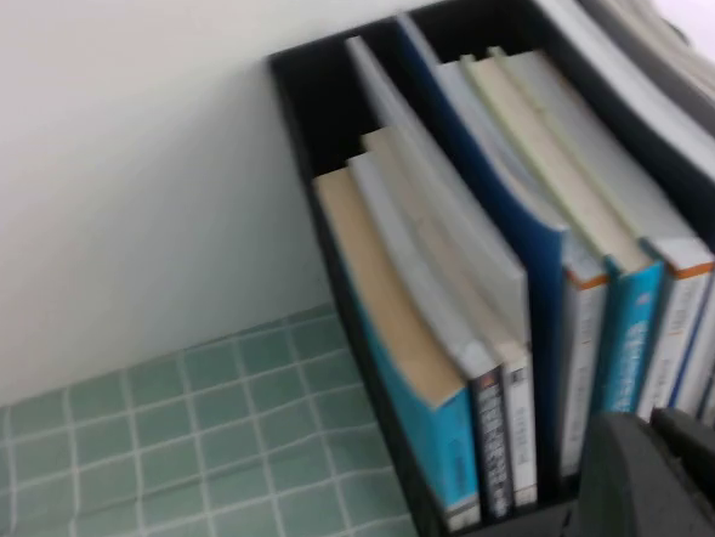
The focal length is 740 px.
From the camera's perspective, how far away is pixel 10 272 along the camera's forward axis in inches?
22.18

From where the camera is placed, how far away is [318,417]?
0.63 m

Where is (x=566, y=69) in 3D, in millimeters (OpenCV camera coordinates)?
(125, -119, 448)

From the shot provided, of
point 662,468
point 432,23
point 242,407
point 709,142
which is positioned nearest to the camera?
point 662,468

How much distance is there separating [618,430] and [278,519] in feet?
1.65

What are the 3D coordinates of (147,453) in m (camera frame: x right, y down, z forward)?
(-0.174, 0.154, 0.615)

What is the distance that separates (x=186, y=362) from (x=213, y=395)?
0.156ft

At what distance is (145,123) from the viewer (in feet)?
1.67

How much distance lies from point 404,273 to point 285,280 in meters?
0.30

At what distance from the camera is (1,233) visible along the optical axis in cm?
53.6

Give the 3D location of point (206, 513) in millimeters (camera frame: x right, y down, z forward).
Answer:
(-116, 190, 573)

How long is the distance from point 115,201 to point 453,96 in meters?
0.27

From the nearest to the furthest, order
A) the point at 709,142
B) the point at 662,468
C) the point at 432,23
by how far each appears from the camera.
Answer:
the point at 662,468 → the point at 709,142 → the point at 432,23

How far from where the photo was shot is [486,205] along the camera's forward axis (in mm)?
413

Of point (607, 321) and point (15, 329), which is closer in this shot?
point (607, 321)

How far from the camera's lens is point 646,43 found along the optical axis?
0.40 metres

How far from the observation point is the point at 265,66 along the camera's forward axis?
1.663 ft

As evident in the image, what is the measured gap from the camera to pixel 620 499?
0.09 meters

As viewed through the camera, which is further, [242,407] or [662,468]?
[242,407]

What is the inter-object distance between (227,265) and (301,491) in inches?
7.78

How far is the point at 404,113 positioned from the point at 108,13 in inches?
7.40

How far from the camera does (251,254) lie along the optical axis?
0.63 m

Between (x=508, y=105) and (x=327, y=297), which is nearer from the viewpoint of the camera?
(x=508, y=105)
